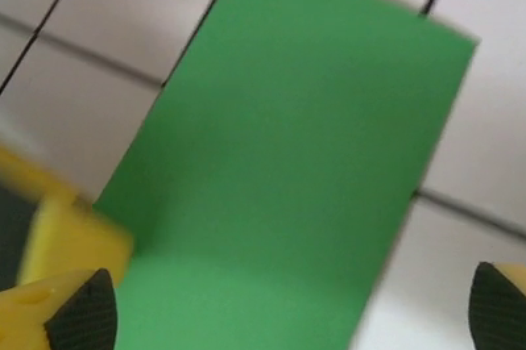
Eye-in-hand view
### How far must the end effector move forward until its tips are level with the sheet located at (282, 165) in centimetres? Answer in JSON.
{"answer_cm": 11.0}

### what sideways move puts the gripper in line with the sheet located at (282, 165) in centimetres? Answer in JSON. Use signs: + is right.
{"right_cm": -0.2}

